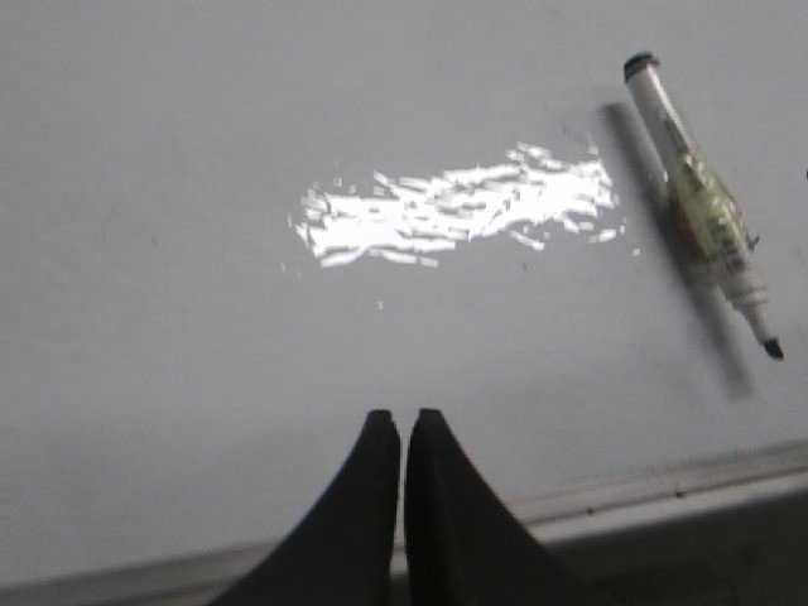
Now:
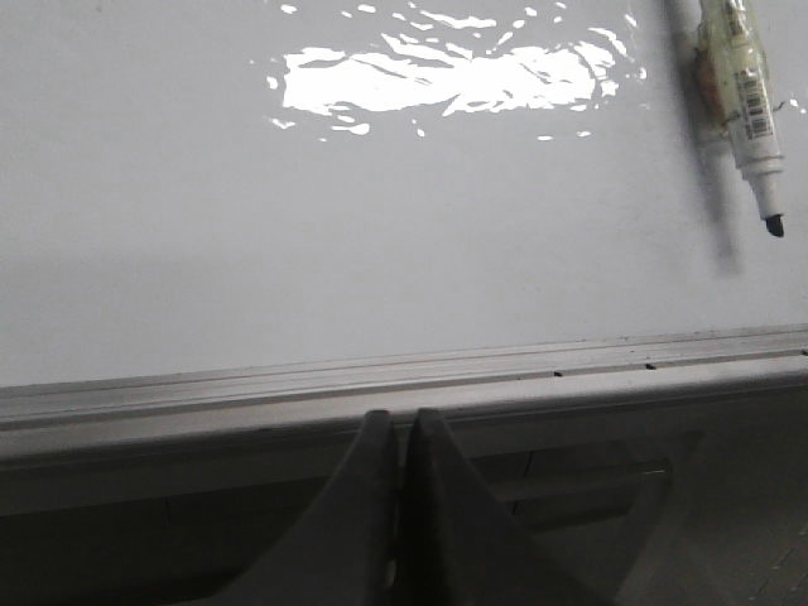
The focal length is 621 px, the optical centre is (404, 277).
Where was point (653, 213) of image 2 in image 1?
[657, 347]
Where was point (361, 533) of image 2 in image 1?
on the gripper
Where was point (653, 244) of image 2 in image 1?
[662, 375]
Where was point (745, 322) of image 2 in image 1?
[766, 442]
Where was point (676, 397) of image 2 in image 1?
[711, 525]
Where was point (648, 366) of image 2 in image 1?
[678, 495]
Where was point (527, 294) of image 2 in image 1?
[551, 436]
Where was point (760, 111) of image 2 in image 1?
[736, 251]
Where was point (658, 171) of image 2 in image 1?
[655, 308]
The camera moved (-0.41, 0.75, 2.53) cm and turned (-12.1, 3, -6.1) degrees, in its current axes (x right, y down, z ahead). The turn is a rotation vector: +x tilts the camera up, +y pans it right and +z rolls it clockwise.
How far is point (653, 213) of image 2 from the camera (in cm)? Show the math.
In image 1: (657, 347)
Lens distortion: small
Corrected for the turn = (657, 347) rotated by (12.1, -3, 6.1) degrees = (617, 240)
Shift in x = 617 - 653 = -36 px
Pixels from centre = 617 - 404 = 213 px
Depth = (focal length * move right - pixels from centre * move ahead) / shift = (621 * (-0.41) - 213 * 2.53) / (-36) = (-254.61 - 538.89) / (-36) = -793.5 / (-36) = 22.0 cm
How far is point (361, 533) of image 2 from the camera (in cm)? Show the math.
In image 1: it moves with the camera, so can't triangulate
Estimated depth ~ 7.4 cm
